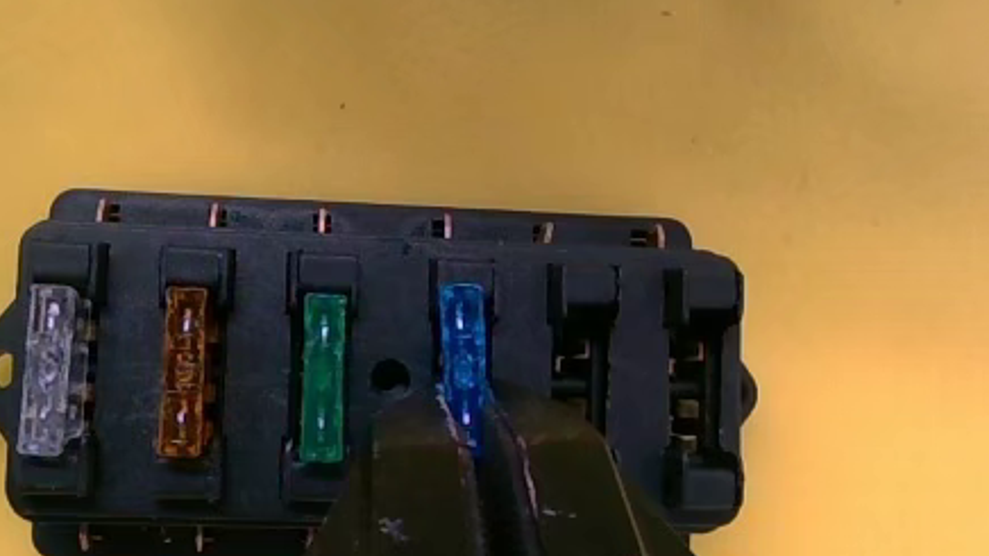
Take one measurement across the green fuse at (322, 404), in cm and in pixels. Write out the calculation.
Real span ≈ 2.1 cm
Edge pixels: (321, 464), (325, 294)
Apparent span = √((325 - 321)² + (464 - 294)²) = 170 px
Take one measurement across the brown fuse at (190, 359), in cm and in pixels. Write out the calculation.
Real span ≈ 2.1 cm
Edge pixels: (183, 458), (196, 286)
Apparent span = √((196 - 183)² + (458 - 286)²) = 172 px
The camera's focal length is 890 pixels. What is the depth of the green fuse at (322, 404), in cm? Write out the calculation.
Depth = focal length × real span / apparent span = 890 × 2.1 / 170 = 11.0 cm
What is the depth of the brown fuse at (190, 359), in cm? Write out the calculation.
Depth = focal length × real span / apparent span = 890 × 2.1 / 172 = 10.9 cm
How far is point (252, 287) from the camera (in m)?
0.11
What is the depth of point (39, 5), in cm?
13.3
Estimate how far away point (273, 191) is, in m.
0.14
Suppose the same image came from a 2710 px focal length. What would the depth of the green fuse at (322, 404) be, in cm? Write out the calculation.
Depth = focal length × real span / apparent span = 2710 × 2.1 / 170 = 33.5 cm
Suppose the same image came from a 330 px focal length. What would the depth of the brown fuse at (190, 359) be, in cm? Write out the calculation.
Depth = focal length × real span / apparent span = 330 × 2.1 / 172 = 4.0 cm
